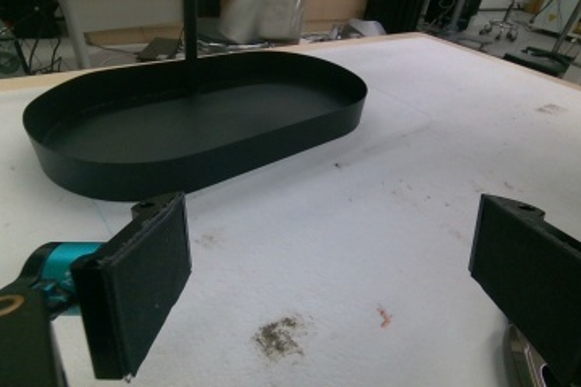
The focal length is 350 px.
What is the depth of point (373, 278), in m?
0.20
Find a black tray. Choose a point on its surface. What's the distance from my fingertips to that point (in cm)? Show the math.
Where the fingertips would meet: pixel (325, 216), depth ≈ 11.4 cm
Black tray: pixel (146, 131), depth ≈ 29.1 cm
Ahead = object depth − fingertip depth = 29.1 − 11.4 = 17.7 cm
Right of the fingertips ≈ -13.4 cm
Down from the fingertips ≈ -5.9 cm
Distance = √(ahead² + right² + down²) = √(17.7² + (-13.4)² + (-5.9)²) = 23.0 cm
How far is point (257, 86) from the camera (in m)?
0.39
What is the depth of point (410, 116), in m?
0.38
